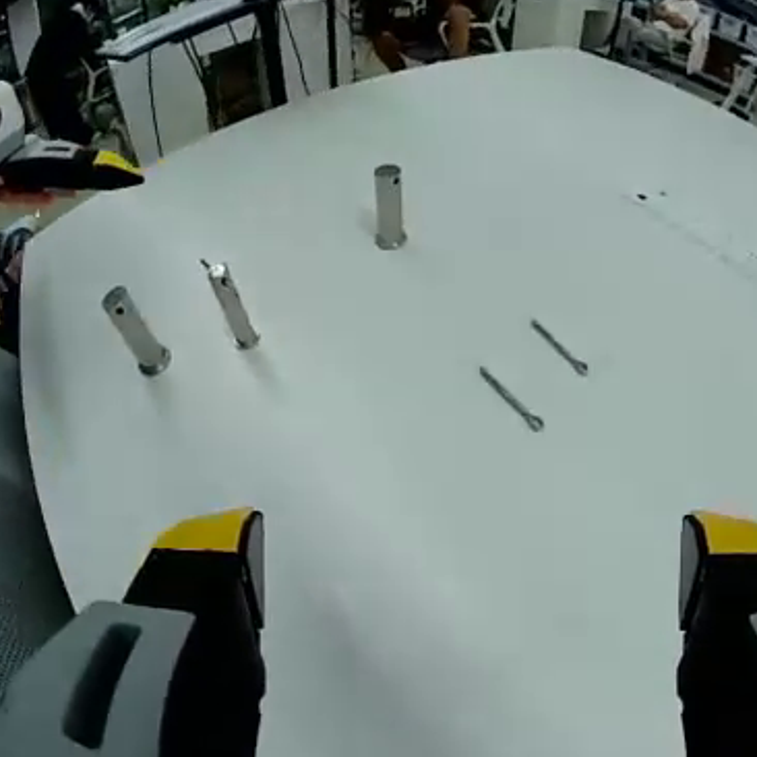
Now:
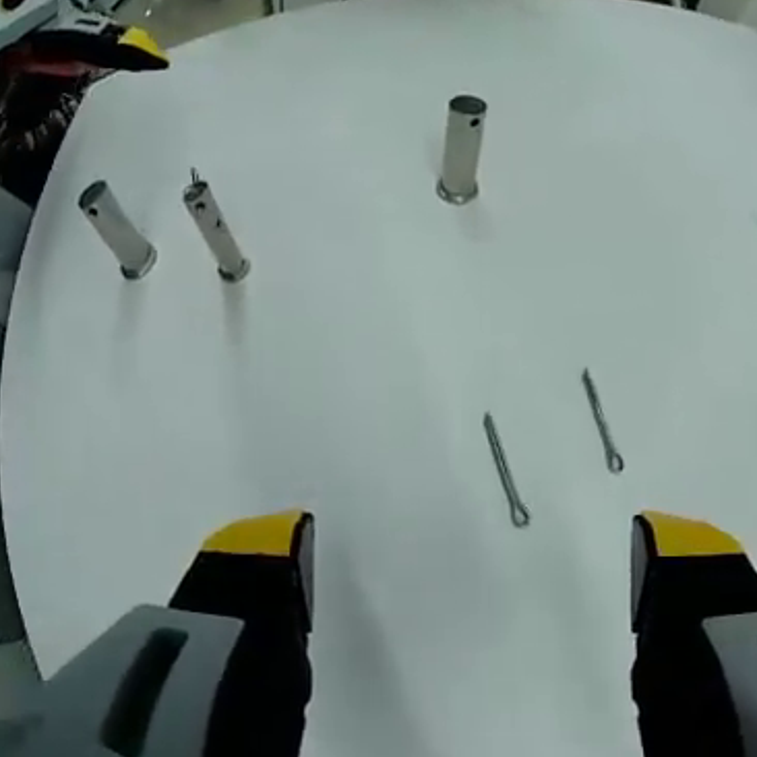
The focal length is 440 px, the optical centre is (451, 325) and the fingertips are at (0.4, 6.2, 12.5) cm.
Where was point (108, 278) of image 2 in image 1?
[131, 377]
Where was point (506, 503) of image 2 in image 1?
[521, 418]
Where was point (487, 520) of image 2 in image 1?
[512, 434]
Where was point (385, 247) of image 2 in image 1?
[357, 290]
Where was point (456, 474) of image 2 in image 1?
[477, 413]
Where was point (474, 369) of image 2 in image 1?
[456, 347]
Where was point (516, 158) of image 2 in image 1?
[424, 206]
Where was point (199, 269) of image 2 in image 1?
[216, 349]
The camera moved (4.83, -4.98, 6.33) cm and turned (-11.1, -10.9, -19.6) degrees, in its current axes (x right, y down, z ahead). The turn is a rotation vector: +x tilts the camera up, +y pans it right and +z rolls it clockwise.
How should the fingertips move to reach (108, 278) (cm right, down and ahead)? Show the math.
In image 1: (131, 377)
Lens distortion: too large to triangulate
Depth ~ 21.0 cm
Right of the camera ~ -21.2 cm
Down from the camera ~ -2.9 cm
From the fingertips = (right, down, depth) - fingertips = (-21.2, -2.9, 21.0) - (0.4, 6.2, 12.5) = (-21.6, -9.1, 8.5) cm
Would the fingertips close on that exact spot? no
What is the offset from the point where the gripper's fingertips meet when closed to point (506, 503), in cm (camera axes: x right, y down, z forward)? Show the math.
In image 1: (521, 418)
Lens distortion: small
Corrected for the turn = (521, 418) rotated by (11.1, 10.9, 19.6) degrees = (584, 368)
Disparity in y = 368 - 503 = -135 px
Pixels from centre = 368 - 325 = 43 px
Depth = (focal length * move down - pixels from centre * move ahead) / disparity = (440 * (-4.98) - 43 * 6.33) / (-135) = (-2191.2 - 272.19) / (-135) = -2463.39 / (-135) = 18.2 cm
Right of the camera ~ 2.4 cm
Down from the camera ~ 7.8 cm
From the fingertips = (right, down, depth) - fingertips = (2.4, 7.8, 18.2) - (0.4, 6.2, 12.5) = (2.0, 1.6, 5.7) cm
Would the fingertips close on that exact spot? no
